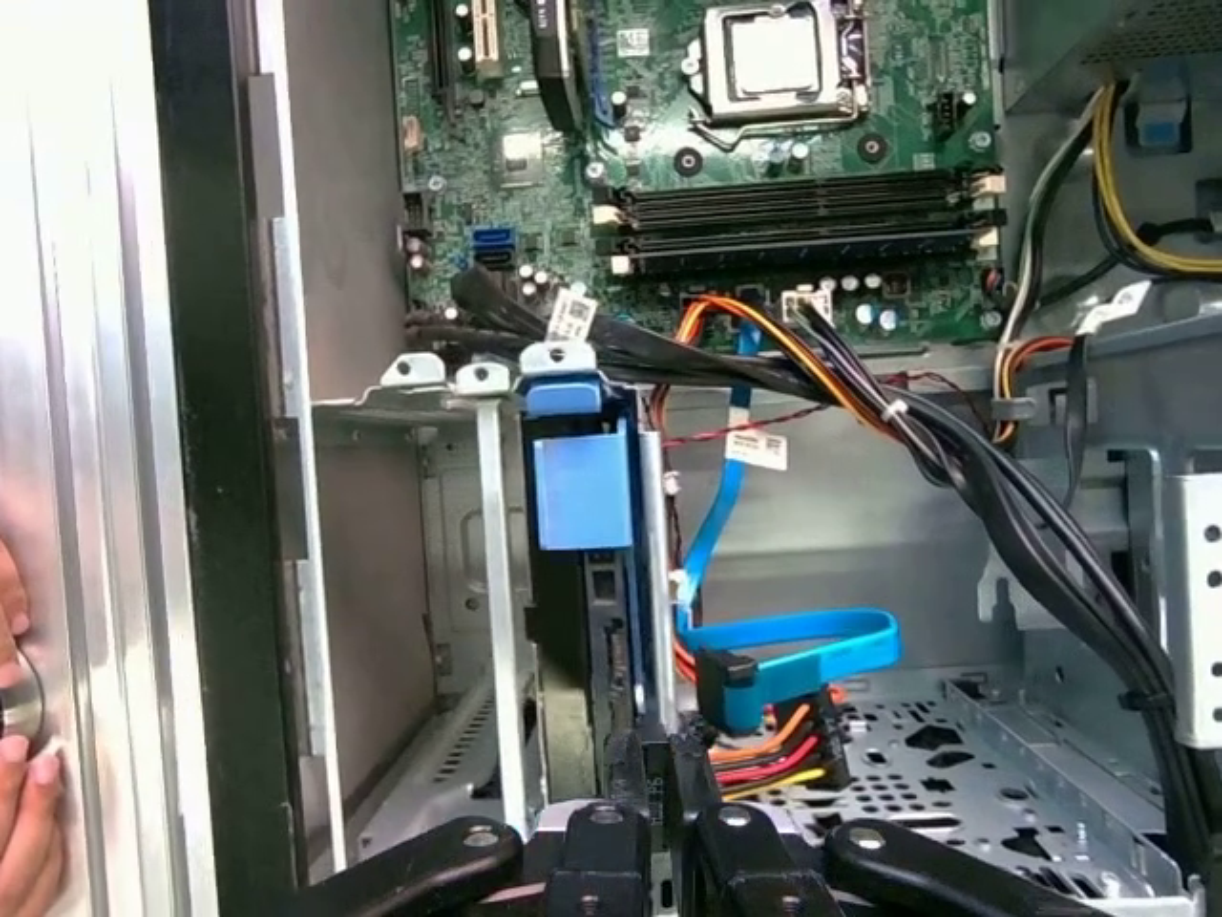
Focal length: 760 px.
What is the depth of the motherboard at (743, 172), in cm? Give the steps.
True span ≈ 24.1 cm
Edges: (401, 172), (999, 172)
Span in the image = 999 − 401 = 598 px
Depth = focal length × true span / span in the image = 760 × 24.1 / 598 = 30.6 cm
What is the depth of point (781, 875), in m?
0.094
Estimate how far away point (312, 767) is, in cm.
17.0
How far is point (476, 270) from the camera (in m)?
0.269
